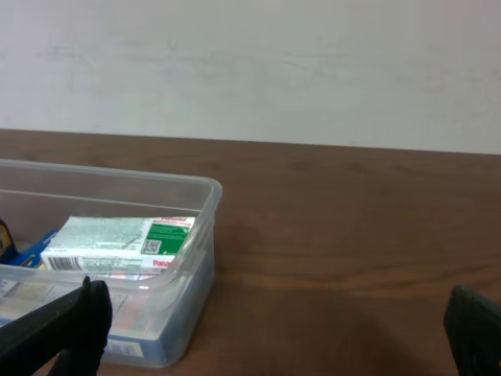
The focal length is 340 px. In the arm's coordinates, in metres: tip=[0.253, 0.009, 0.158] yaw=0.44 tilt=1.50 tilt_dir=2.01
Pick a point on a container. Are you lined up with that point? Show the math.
Container: at (36, 193)
Spot straight below the gripper: below the picture
Error right in the picture ~ -0.238 m
Error up in the picture ~ 0.214 m
Picture right, in the arm's axes = (cos(yaw), sin(yaw)) = (cos(0.44), sin(0.44)) = (0.905, 0.426)
Picture up, in the arm's axes = (-sin(yaw), cos(yaw)) = (-0.426, 0.905)
Move = error right * picture right + error up * picture up = -0.238 * (0.905, 0.426) + 0.214 * (-0.426, 0.905) = (-0.307, 0.092) m
Target = tip + move = (0.253, 0.009) + (-0.307, 0.092) = (-0.054, 0.101) m
Length of the move = sqrt((-0.307)**2 + 0.092**2) = 0.320 m
Lined up (within 0.02 m)? 0.320 >= 0.02, so no
